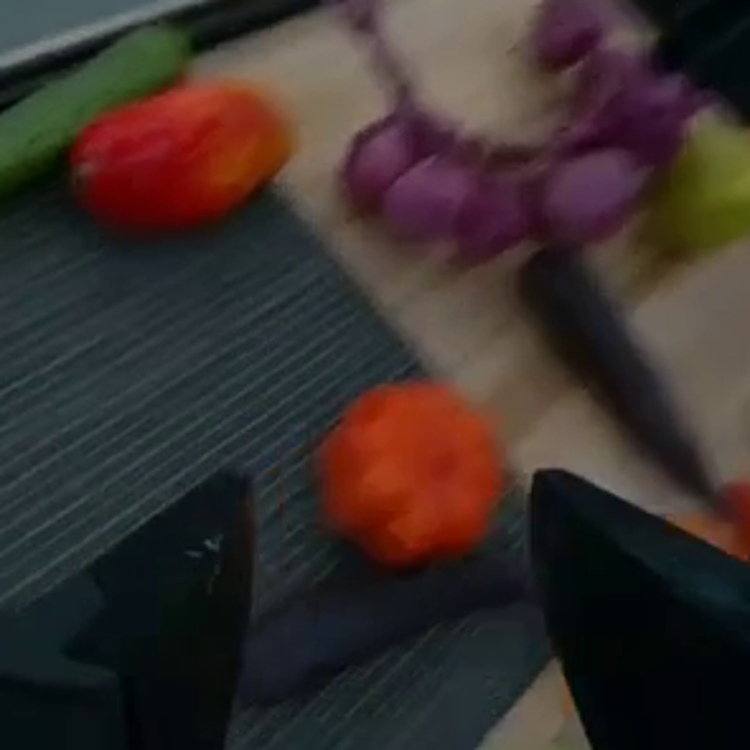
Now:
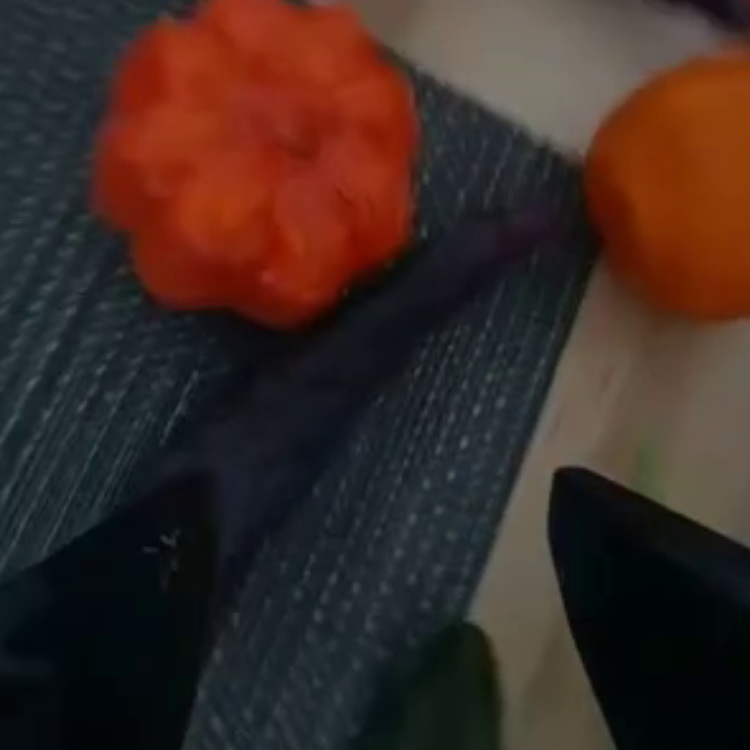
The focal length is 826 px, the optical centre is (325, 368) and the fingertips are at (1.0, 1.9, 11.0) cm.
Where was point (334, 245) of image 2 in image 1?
[433, 525]
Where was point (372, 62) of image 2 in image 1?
[487, 448]
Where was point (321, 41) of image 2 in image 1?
[464, 427]
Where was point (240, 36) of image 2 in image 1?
[425, 406]
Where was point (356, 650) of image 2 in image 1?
out of view
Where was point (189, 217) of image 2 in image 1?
[368, 478]
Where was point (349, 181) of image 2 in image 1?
[454, 498]
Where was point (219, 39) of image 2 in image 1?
[414, 402]
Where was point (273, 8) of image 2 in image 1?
[445, 401]
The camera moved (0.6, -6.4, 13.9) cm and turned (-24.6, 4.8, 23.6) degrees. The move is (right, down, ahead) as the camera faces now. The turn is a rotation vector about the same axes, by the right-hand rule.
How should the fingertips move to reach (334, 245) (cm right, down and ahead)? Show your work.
In image 1: (433, 525)
Lens distortion: small
Corrected for the turn = (433, 525) rotated by (24.6, -4.8, -23.6) degrees = (346, 131)
Parallax in y = 131 - 245 = -114 px
Pixels from centre = 131 - 368 = -237 px
Depth = (focal length · move down - pixels from centre · move ahead) / parallax = (826 · (-6.4) - (-237) · 13.9) / (-114) = (-5286.4 - (-3294.3)) / (-114) = -1992.1 / (-114) = 17.5 cm
Right of the camera = (x - centre x) · depth / focal length = (334 - 325) · 17.5 / 826 = 0.2 cm
Down from the camera = (y - centre y) · depth / focal length = (245 - 368) · 17.5 / 826 = -2.6 cm
From the fingertips = (right, down, depth) - fingertips = (0.2, -2.6, 17.5) - (1.0, 1.9, 11.0) = (-0.8, -4.5, 6.5) cm
Would closing now pinch that exact spot? no
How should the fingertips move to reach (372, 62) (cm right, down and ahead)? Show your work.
In image 1: (487, 448)
Lens distortion: small
Corrected for the turn = (487, 448) rotated by (24.6, -4.8, -23.6) degrees = (369, 31)
Parallax in y = 31 - 62 = -31 px
Pixels from centre = 31 - 368 = -337 px
Depth = (focal length · move down - pixels from centre · move ahead) / parallax = (826 · (-6.4) - (-337) · 13.9) / (-31) = (-5286.4 - (-4684.3)) / (-31) = -602.1 / (-31) = 19.4 cm
Right of the camera = (x - centre x) · depth / focal length = (372 - 325) · 19.4 / 826 = 1.1 cm
Down from the camera = (y - centre y) · depth / focal length = (62 - 368) · 19.4 / 826 = -7.2 cm
From the fingertips = (right, down, depth) - fingertips = (1.1, -7.2, 19.4) - (1.0, 1.9, 11.0) = (0.1, -9.1, 8.4) cm
Would closing now pinch that exact spot? no
